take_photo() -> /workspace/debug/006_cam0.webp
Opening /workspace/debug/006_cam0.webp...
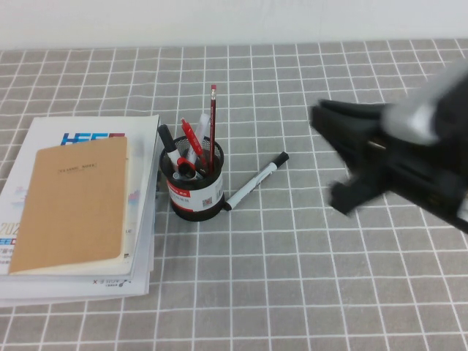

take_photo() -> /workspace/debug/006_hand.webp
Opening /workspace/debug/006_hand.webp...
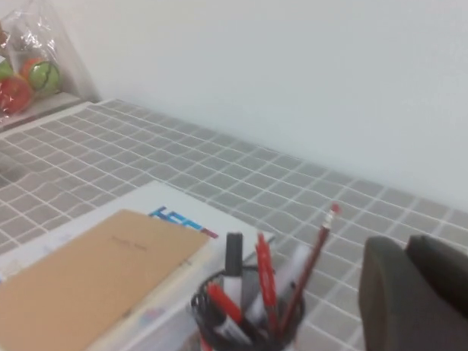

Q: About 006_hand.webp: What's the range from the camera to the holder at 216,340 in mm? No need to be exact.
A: 359 millimeters.
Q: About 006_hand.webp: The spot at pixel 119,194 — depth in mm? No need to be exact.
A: 735 millimeters.
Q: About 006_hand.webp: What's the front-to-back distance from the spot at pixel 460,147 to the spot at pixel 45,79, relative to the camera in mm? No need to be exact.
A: 511 millimeters.
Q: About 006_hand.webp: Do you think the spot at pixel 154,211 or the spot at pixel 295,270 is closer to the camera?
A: The spot at pixel 295,270.
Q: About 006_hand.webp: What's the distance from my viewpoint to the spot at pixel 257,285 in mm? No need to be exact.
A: 402 millimeters.
